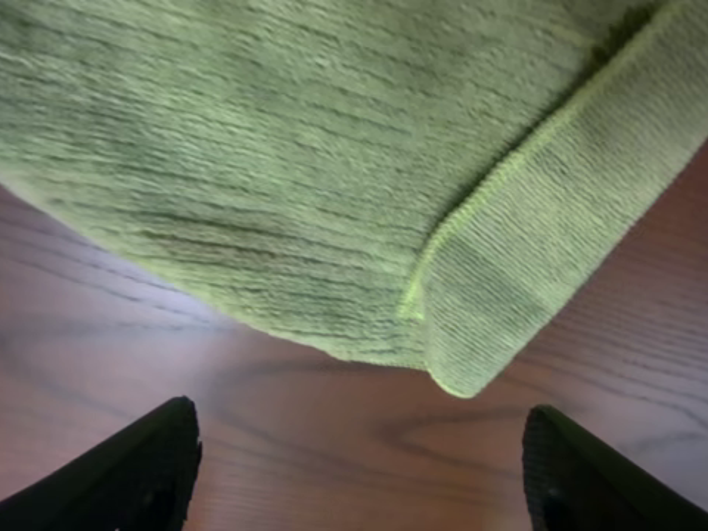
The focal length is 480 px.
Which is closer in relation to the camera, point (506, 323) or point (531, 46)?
point (531, 46)

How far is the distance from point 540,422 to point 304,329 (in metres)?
0.13

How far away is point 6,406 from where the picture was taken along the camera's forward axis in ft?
0.76

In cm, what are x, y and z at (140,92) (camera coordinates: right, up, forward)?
(-6.9, 5.6, 15.5)

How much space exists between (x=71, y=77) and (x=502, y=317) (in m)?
0.18

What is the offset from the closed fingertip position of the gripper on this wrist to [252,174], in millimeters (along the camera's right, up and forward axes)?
(-37, 67, 78)

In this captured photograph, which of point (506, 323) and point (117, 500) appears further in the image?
point (506, 323)

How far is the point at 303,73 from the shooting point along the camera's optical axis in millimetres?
157

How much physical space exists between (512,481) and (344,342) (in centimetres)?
15.2

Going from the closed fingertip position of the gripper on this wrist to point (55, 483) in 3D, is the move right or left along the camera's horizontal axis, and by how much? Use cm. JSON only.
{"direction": "left", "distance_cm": 4.0}

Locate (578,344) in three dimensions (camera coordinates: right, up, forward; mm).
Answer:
(110, -38, 231)

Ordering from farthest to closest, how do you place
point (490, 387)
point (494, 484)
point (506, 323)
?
point (494, 484) > point (490, 387) > point (506, 323)

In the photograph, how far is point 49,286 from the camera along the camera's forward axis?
199 millimetres

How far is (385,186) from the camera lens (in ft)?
0.59

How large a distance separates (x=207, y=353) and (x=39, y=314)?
0.07 m

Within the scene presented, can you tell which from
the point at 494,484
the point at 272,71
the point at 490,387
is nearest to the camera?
the point at 272,71

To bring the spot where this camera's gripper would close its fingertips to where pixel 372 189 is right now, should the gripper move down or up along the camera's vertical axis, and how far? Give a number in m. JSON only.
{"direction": "up", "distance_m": 0.063}

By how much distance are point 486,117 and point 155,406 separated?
0.20m

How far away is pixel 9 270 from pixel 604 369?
276 mm

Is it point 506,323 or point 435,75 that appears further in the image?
point 506,323

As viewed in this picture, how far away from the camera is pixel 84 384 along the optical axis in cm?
22.6

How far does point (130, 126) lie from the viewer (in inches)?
6.29

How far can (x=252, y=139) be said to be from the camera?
6.52 inches

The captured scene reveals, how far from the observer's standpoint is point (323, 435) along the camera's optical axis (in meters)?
0.25

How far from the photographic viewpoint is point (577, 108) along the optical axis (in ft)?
0.54

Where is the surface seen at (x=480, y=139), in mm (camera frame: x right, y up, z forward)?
(46, 46, 173)

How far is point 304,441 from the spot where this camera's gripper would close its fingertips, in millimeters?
172
